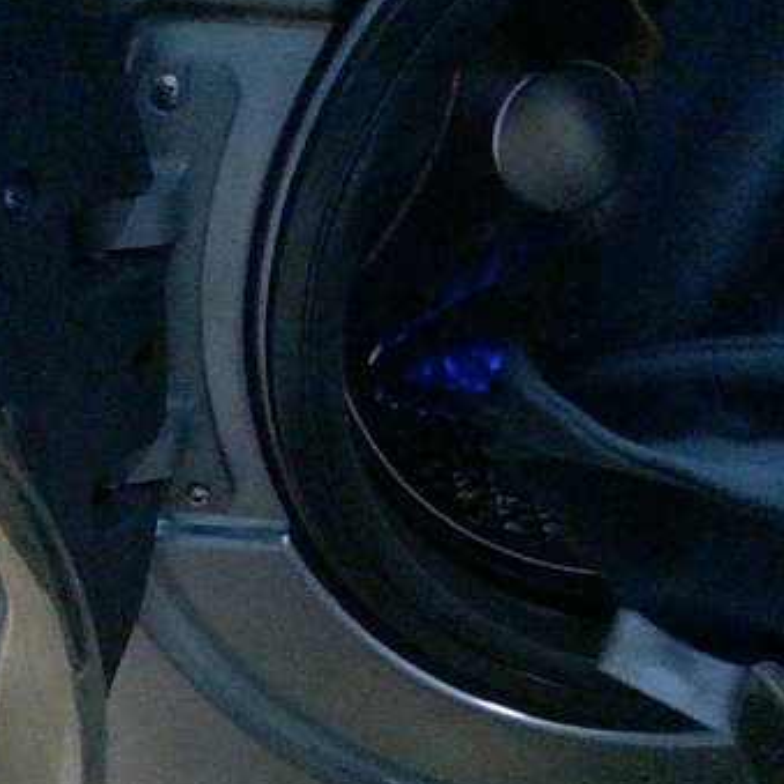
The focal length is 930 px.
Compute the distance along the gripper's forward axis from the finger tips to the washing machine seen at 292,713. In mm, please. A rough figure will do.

approximately 257 mm

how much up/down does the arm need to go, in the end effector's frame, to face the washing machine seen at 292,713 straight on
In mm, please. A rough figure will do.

down 236 mm

